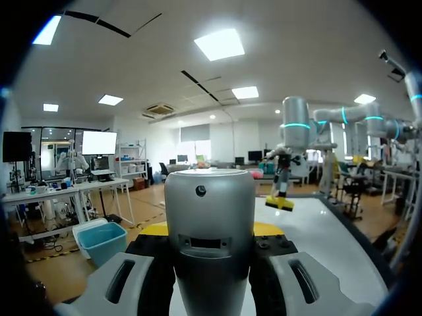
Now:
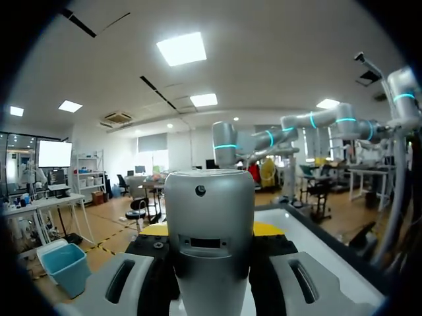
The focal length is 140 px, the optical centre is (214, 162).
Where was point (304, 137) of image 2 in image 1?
[344, 133]
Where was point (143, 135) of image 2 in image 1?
[186, 126]
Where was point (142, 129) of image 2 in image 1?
[184, 120]
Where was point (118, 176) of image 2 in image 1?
[160, 164]
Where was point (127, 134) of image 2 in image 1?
[170, 125]
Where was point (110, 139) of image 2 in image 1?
[152, 130]
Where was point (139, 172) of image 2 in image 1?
[181, 161]
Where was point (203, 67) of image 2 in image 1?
[242, 61]
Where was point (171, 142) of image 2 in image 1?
[214, 133]
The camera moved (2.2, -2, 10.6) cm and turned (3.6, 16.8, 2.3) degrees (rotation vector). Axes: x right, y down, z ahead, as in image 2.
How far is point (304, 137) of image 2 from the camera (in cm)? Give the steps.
Match in image 1: (344, 133)
Lens distortion: too large to triangulate
Depth by eye ≈ 430.1 cm
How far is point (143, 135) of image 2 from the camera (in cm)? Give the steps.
Match in image 1: (186, 126)
Lens distortion: too large to triangulate
Depth by eye ≈ 502.1 cm
